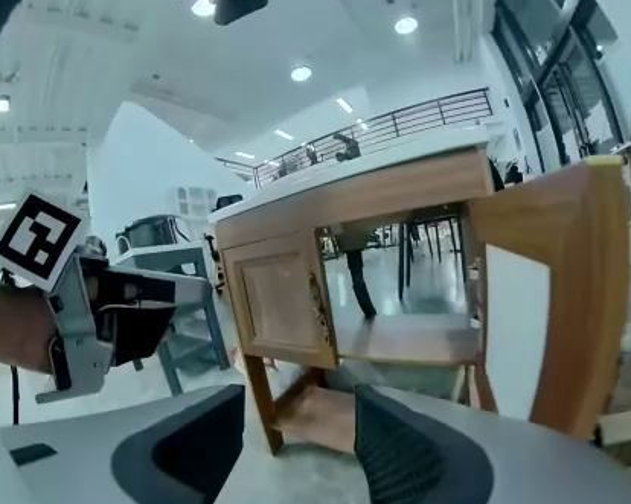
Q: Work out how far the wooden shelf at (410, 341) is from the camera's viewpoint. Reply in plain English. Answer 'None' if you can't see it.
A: The camera is 0.45 meters from the wooden shelf at (410, 341).
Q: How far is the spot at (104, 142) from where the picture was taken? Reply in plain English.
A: It's 2.40 meters away.
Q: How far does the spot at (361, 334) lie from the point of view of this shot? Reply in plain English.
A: Estimated at 0.53 meters.
